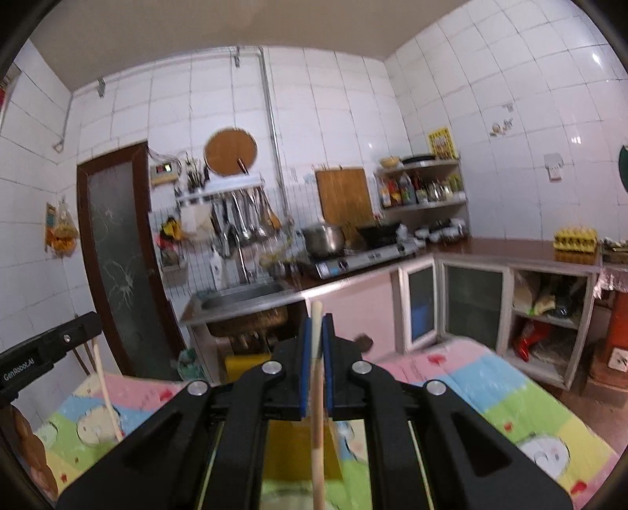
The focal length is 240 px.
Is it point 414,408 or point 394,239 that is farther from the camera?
point 394,239

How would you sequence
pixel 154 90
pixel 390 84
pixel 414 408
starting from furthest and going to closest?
pixel 390 84
pixel 154 90
pixel 414 408

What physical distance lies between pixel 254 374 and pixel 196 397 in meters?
0.02

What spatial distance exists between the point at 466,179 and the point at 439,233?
1.690 ft

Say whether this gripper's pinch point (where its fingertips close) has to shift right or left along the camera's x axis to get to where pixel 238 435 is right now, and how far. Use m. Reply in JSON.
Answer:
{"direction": "left", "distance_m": 0.021}

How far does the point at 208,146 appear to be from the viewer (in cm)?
140.5

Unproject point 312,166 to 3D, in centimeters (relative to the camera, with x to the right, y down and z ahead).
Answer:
(-1.5, -67.7, 171.3)

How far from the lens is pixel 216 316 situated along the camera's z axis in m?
0.97

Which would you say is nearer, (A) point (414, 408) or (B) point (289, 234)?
(A) point (414, 408)

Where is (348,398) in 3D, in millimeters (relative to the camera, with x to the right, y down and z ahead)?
(11, 45, 67)

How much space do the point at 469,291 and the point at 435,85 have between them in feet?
5.71

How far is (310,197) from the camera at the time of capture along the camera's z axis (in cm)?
172.0

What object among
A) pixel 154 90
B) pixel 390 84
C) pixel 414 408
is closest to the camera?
pixel 414 408

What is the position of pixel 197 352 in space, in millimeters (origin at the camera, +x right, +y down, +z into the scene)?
(-533, 434, 948)

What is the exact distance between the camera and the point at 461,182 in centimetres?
163.4

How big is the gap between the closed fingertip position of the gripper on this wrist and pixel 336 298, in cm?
113.4

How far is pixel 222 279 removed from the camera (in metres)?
1.47

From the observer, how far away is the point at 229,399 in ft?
0.22

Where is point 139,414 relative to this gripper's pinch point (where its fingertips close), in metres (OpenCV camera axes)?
(-0.368, 0.293, 0.194)

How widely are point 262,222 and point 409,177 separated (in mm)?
1223

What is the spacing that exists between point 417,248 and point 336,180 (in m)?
0.79

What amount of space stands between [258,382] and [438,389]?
0.06 metres

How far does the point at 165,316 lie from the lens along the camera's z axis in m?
1.39

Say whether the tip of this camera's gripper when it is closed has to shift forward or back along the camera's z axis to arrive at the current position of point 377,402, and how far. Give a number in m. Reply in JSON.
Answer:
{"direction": "back", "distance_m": 0.069}

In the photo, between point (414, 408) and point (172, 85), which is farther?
point (172, 85)

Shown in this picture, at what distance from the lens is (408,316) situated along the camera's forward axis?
1.40m

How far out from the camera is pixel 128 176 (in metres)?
1.24
